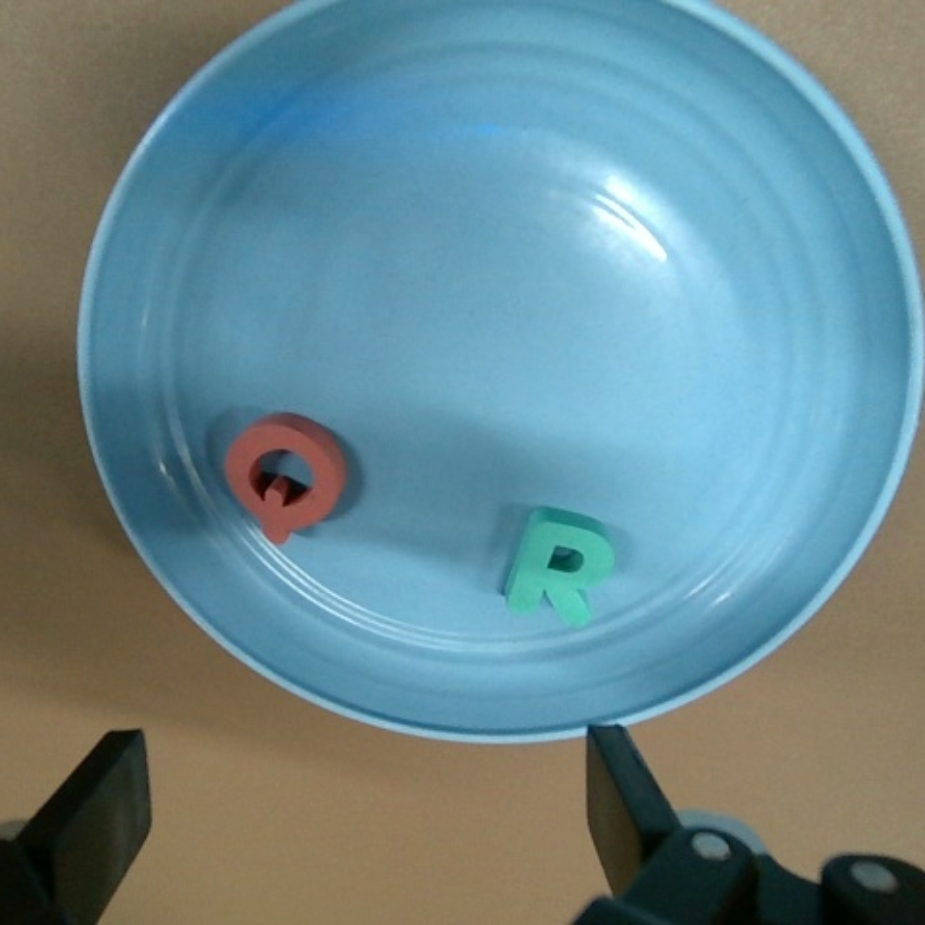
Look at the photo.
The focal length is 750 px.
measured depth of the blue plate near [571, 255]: 179mm
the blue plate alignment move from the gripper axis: right by 48mm, up by 108mm
